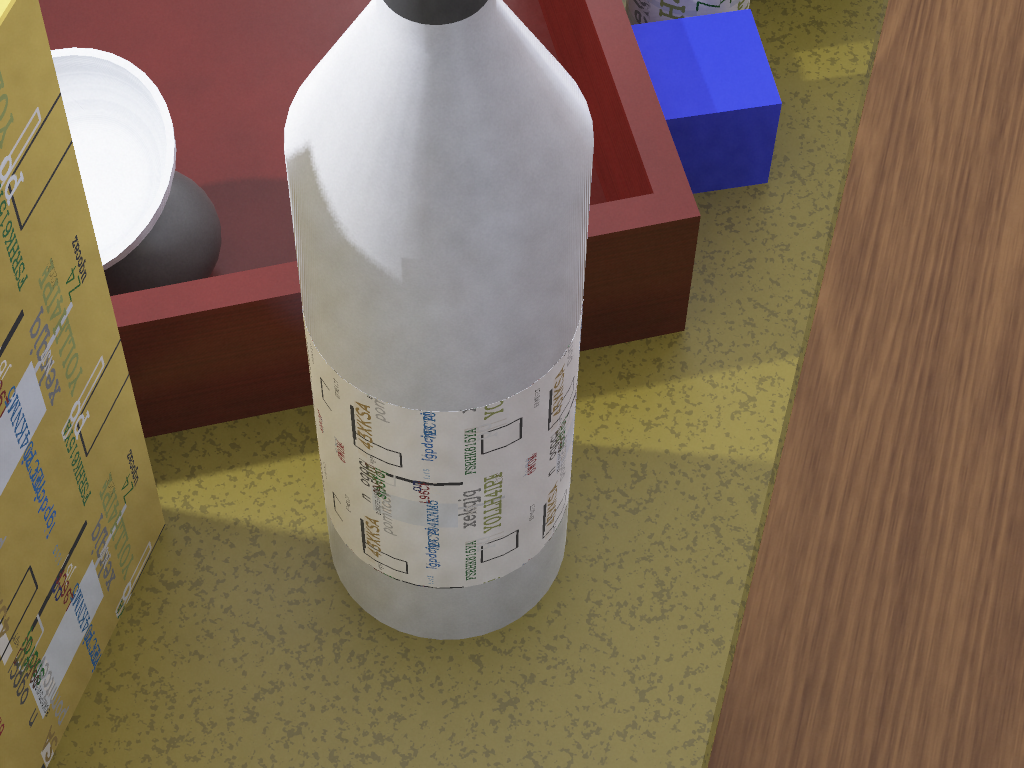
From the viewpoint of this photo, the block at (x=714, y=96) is 87.2cm away.
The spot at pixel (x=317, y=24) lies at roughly 95.3cm from the camera.
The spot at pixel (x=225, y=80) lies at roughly 93.5cm from the camera.
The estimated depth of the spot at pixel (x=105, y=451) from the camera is 73.4cm.
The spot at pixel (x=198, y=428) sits 84.5cm from the camera.
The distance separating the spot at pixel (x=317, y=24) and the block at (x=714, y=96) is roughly 18.8cm.
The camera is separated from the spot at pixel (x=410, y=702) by 78.4cm.
